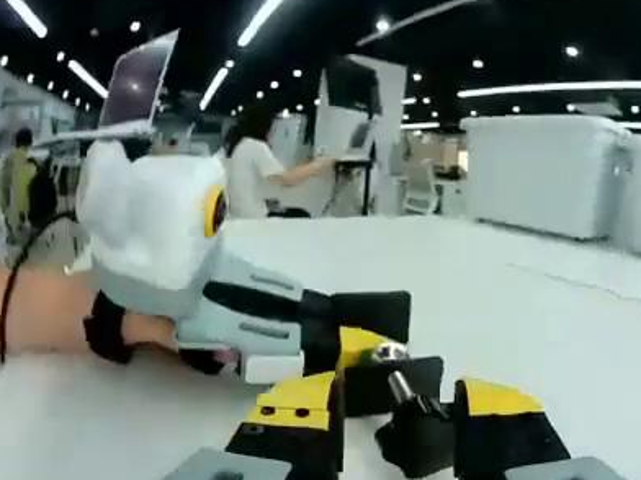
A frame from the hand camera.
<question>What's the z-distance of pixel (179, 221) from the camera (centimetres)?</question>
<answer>About 14.6 cm</answer>
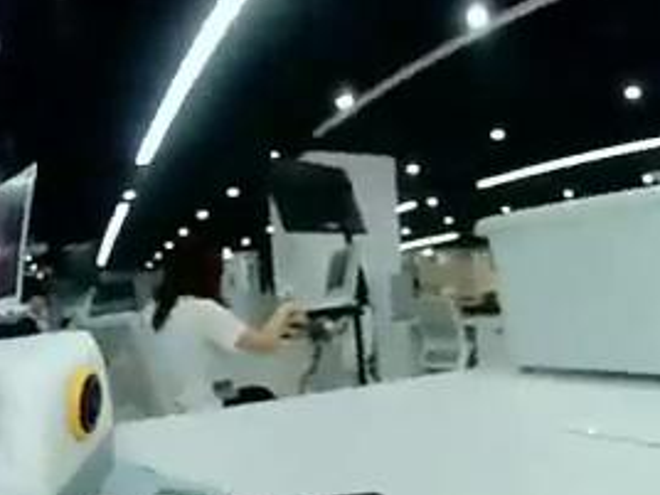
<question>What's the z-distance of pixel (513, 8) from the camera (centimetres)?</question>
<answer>About 302.0 cm</answer>
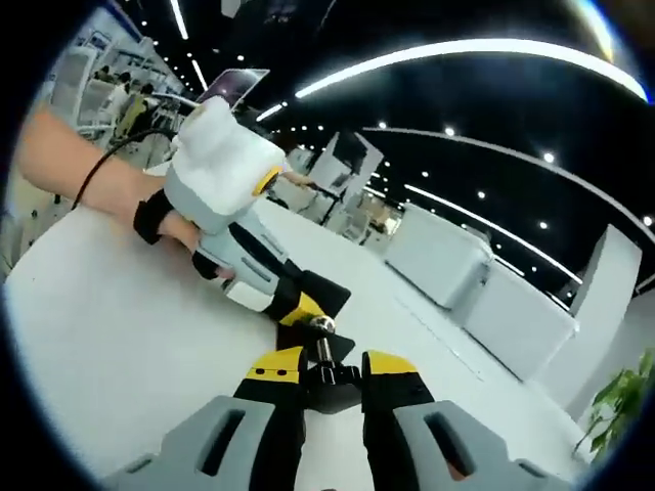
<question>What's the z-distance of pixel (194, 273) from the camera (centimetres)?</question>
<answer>About 15.9 cm</answer>
